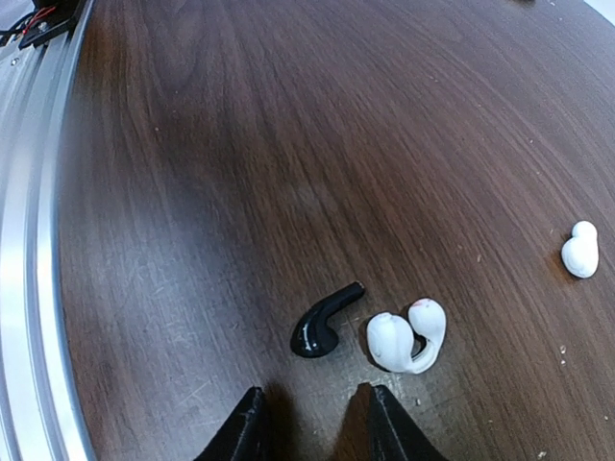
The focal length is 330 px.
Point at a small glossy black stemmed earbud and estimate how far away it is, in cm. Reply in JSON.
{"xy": [311, 330], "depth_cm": 10.4}
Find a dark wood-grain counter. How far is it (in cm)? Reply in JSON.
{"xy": [240, 134], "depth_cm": 14.5}
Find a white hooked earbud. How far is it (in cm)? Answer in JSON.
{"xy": [407, 335], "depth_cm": 9.8}
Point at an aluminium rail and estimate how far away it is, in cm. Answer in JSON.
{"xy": [38, 250], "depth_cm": 11.7}
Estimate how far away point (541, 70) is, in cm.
18.5
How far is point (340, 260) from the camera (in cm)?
11.8
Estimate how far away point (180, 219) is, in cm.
12.5
